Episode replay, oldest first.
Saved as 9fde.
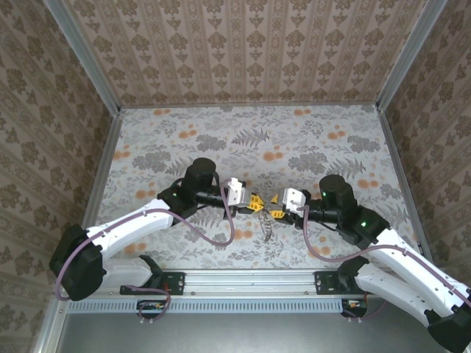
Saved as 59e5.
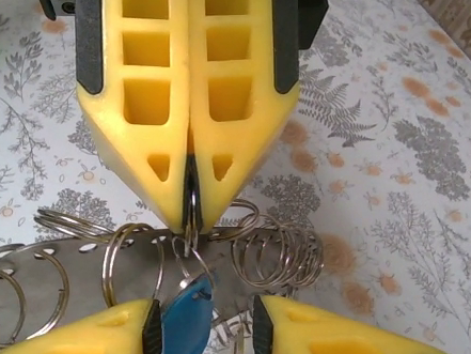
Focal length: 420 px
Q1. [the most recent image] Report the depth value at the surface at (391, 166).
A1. 47.9 centimetres

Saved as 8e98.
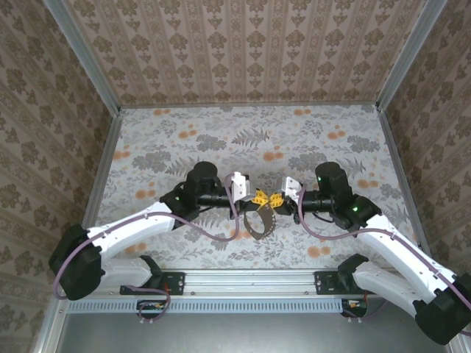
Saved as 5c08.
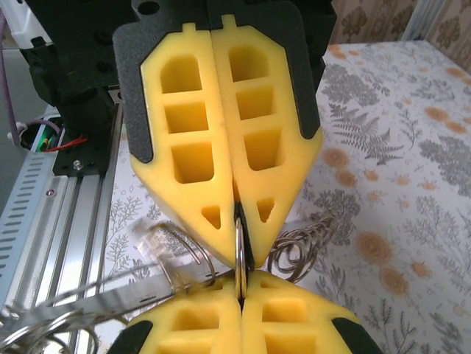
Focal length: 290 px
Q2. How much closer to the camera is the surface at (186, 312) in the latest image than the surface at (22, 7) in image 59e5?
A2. 40.1 centimetres

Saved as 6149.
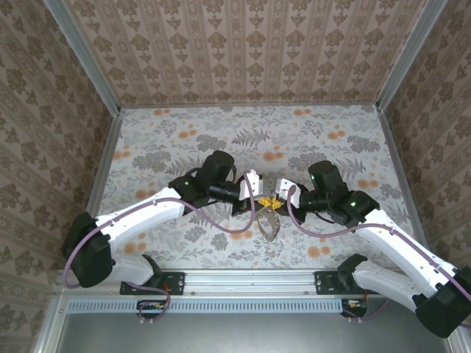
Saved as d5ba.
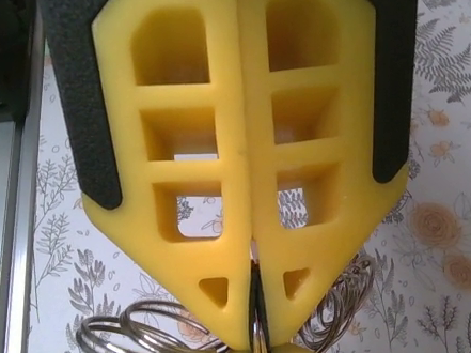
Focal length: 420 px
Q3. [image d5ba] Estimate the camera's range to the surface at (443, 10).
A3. 47.9 centimetres

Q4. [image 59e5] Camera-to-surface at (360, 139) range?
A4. 49.2 centimetres

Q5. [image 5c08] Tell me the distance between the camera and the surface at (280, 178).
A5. 7.6 centimetres

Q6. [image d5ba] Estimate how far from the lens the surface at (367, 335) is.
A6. 27.6 centimetres

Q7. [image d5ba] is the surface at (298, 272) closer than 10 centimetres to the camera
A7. yep

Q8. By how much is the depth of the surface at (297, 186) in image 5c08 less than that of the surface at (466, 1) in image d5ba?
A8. 41.3 centimetres

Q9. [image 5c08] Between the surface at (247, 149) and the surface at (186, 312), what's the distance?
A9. 4.5 centimetres

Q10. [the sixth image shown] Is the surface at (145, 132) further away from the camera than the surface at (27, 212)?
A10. nope

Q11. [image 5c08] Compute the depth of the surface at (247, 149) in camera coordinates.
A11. 8.1 centimetres

